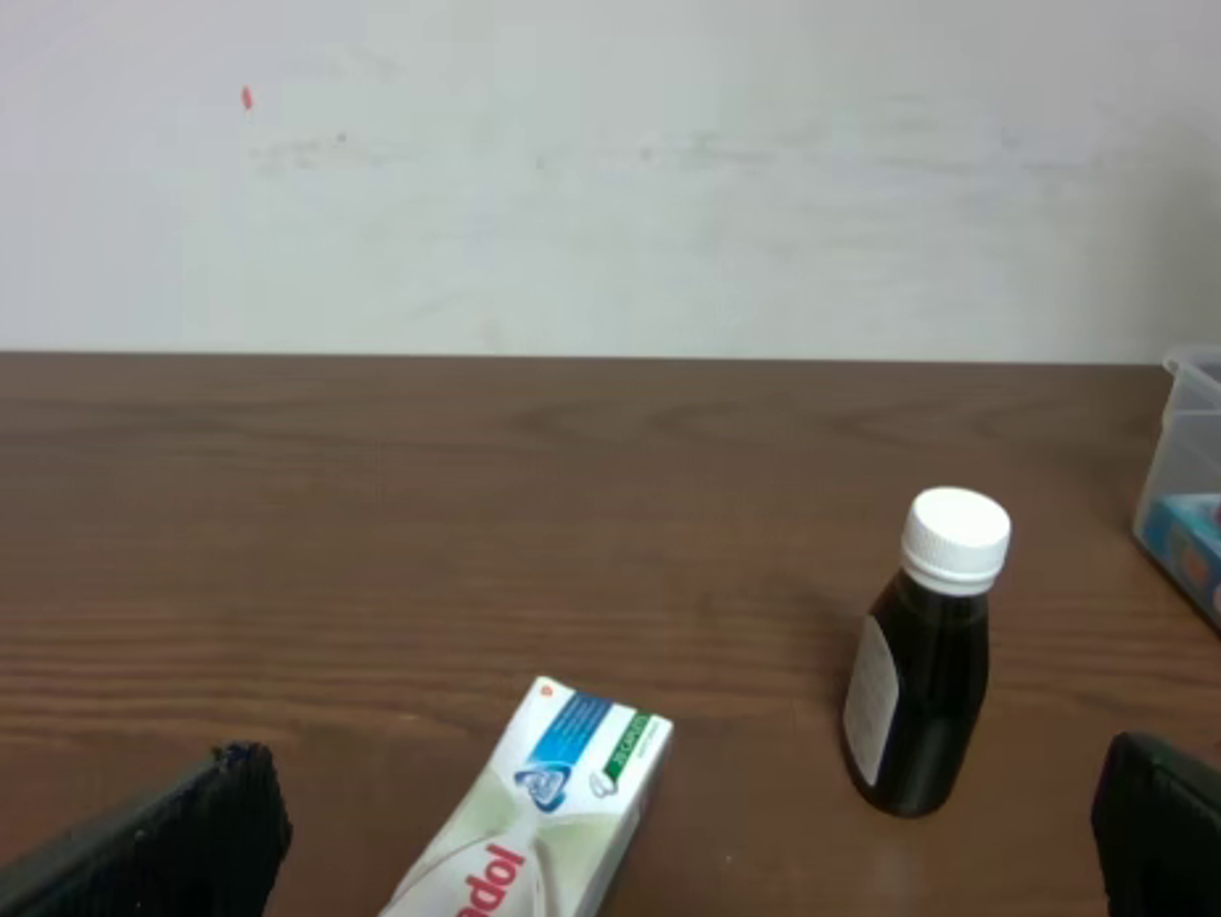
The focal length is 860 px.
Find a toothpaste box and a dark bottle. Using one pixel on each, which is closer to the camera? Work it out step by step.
Toothpaste box: at (508, 881), depth ≈ 23.6 cm
Dark bottle: at (918, 675), depth ≈ 26.8 cm
Compare the depths: 23.6 < 26.8
Answer: toothpaste box
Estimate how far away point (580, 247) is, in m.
0.582
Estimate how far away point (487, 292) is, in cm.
59.5
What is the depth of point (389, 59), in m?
0.517
